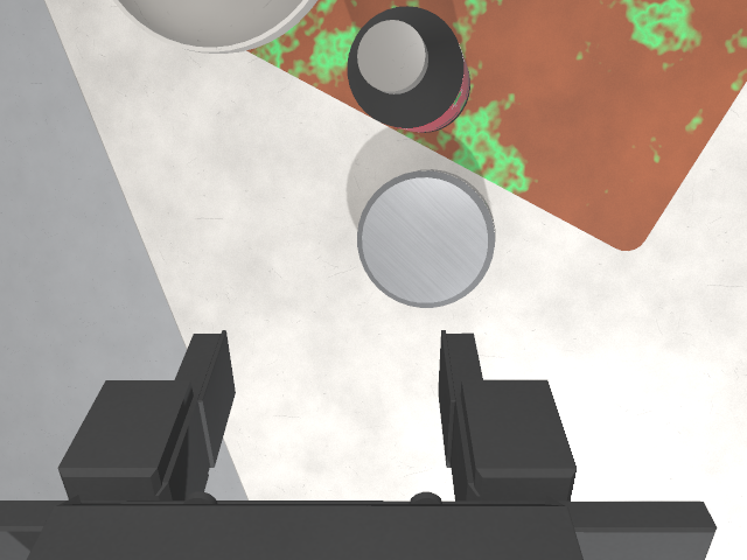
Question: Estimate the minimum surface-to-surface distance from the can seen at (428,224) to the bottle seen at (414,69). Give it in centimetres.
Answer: 2.3 centimetres

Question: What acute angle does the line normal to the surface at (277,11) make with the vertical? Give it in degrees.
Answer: 35°

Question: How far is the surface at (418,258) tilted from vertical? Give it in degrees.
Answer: 90°

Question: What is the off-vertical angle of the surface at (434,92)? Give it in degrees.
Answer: 30°

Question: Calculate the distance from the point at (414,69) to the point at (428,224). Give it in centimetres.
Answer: 12.9 centimetres

